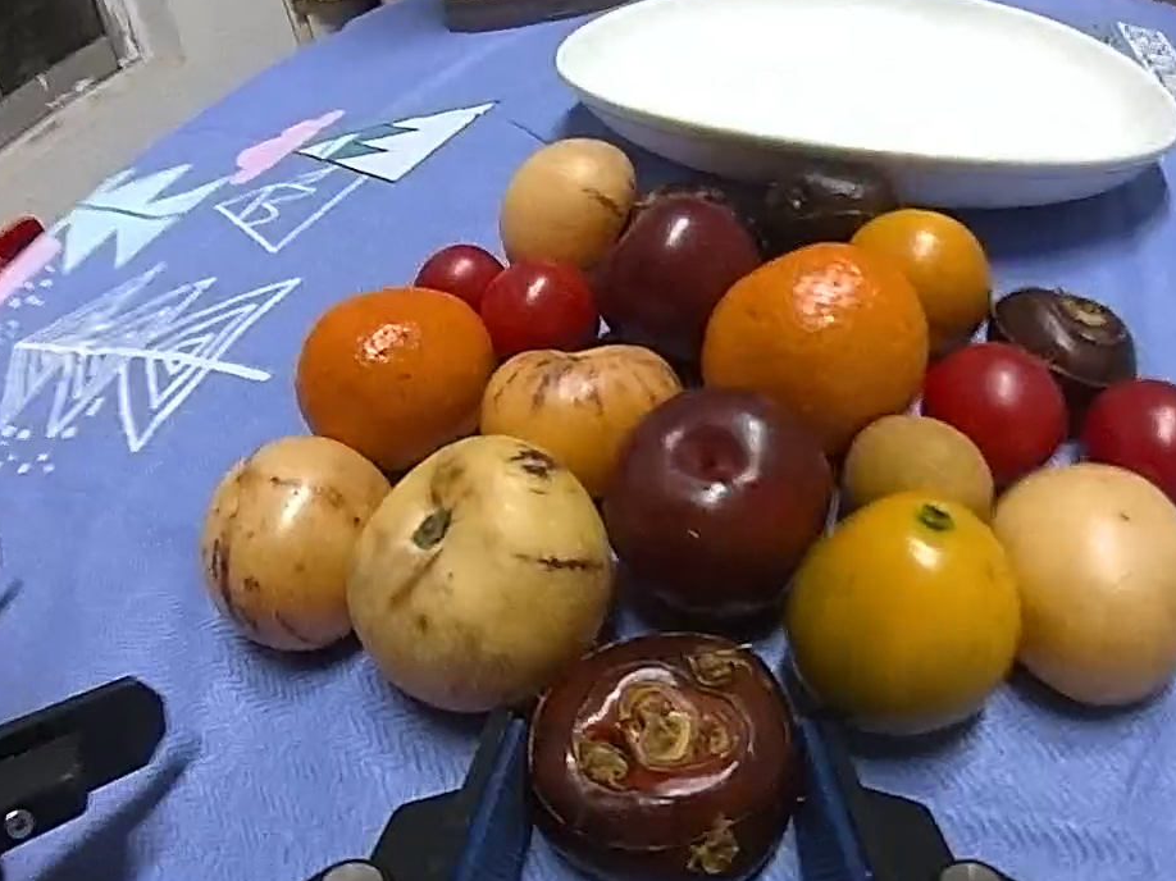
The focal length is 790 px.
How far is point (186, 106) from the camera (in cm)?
109.9
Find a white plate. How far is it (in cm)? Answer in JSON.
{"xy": [972, 99], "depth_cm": 29.2}
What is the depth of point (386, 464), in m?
0.163
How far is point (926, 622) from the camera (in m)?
0.106
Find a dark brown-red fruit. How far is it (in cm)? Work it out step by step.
Pixel: (659, 747)
Opposite edges: (529, 766), (794, 766)
Apparent span = 794 - 529 = 265 px
Real span: about 3.8 cm
Distance from the camera = focal length * real span / apparent span = 790 * 3.8 / 265 = 11.3 cm
